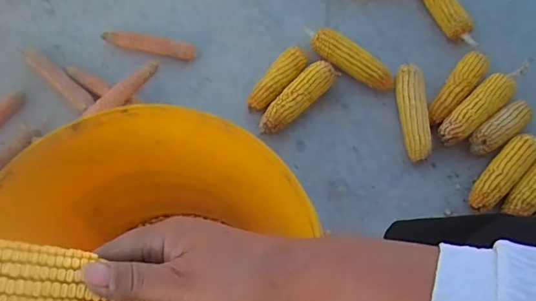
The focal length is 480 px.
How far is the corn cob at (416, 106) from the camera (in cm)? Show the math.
Edges: (406, 63), (418, 161)
Real size: about 17.2 cm
Apparent size = sqrt((418 - 406)^2 + (161 - 63)^2) = 99 px
Distance = focal length * real size / apparent size = 480 * 17.2 / 99 = 83.4 cm
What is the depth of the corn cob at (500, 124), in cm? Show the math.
Edges: (469, 150), (530, 106)
Real size: about 12.6 cm
Apparent size = sqrt((530 - 469)^2 + (150 - 106)^2) = 75 px
Distance = focal length * real size / apparent size = 480 * 12.6 / 75 = 80.6 cm
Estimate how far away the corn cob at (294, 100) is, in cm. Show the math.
Edges: (261, 131), (331, 64)
Real size: about 16.9 cm
Apparent size = sqrt((331 - 261)^2 + (131 - 64)^2) = 97 px
Distance = focal length * real size / apparent size = 480 * 16.9 / 97 = 83.6 cm
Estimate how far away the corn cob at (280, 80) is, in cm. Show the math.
Edges: (303, 50), (248, 106)
Real size: about 14.0 cm
Apparent size = sqrt((303 - 248)^2 + (106 - 50)^2) = 78 px
Distance = focal length * real size / apparent size = 480 * 14.0 / 78 = 86.2 cm
